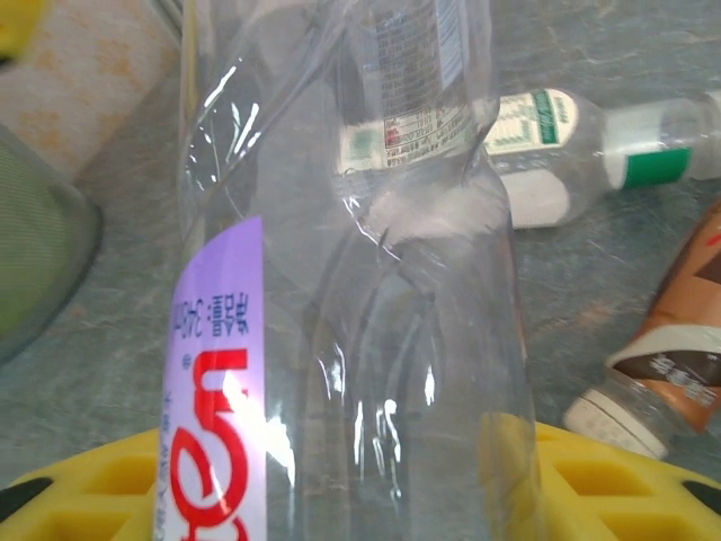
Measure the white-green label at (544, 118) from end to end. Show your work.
Actual span ≈ 3.8 cm
Edges: (493, 125), (577, 115)
Apparent span = √((577 - 493)² + (125 - 115)²) = 85 px
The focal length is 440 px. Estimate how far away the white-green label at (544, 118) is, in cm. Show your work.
Depth = focal length · actual span / apparent span = 440 · 3.8 / 85 = 19.7 cm
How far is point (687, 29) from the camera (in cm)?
29.1
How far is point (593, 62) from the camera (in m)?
0.305
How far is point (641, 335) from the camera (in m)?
0.170
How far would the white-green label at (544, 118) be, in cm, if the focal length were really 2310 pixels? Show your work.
Depth = focal length · actual span / apparent span = 2310 · 3.8 / 85 = 103.3 cm
